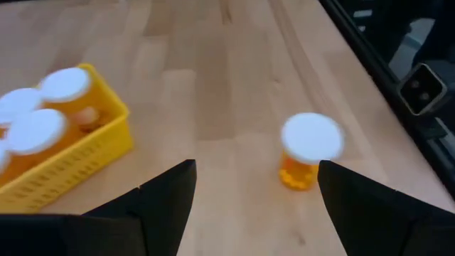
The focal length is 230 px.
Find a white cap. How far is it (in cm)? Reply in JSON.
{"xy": [311, 132], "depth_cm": 17.4}
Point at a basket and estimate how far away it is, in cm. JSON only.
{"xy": [35, 189], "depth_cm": 18.9}
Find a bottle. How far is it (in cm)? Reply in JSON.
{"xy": [70, 93], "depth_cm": 21.4}
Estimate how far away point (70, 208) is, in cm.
21.9
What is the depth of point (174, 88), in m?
0.314
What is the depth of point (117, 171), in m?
0.241
